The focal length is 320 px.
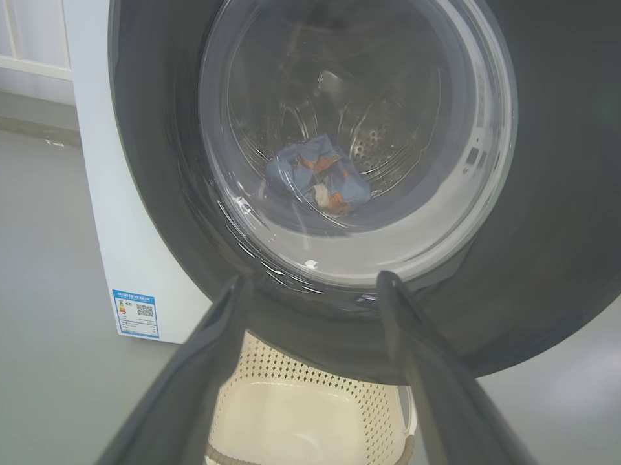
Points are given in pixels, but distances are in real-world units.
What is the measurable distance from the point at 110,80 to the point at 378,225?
0.37 meters

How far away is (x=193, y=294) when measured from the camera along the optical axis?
514 millimetres

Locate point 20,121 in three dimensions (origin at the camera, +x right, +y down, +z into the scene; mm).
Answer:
(-967, -372, 1068)

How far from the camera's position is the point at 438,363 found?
66mm

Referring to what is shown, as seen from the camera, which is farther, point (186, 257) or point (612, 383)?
point (612, 383)

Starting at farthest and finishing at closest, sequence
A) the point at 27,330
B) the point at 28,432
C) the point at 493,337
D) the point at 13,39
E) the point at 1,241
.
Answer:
the point at 13,39
the point at 1,241
the point at 27,330
the point at 28,432
the point at 493,337

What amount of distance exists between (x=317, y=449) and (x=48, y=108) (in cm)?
143.4

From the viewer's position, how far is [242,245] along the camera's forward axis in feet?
1.35

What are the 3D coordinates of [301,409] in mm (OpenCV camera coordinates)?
(-14, 321, 548)

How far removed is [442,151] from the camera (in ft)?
1.33

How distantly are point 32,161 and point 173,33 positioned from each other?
103.7 cm

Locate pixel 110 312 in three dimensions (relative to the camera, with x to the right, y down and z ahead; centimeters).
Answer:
(-40.2, 16.4, 63.7)

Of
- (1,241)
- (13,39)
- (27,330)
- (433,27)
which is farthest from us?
(13,39)

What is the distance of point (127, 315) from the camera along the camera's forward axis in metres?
0.54

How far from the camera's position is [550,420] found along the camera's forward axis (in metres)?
0.61

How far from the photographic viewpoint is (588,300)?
0.20 meters

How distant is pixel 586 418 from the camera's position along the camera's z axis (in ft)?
2.08

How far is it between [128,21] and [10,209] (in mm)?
841

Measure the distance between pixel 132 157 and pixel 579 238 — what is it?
1.397 ft

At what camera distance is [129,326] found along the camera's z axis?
1.830 ft

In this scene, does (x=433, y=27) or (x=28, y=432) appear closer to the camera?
(x=433, y=27)

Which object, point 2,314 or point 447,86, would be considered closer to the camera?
point 447,86

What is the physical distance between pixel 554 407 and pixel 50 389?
0.99 metres
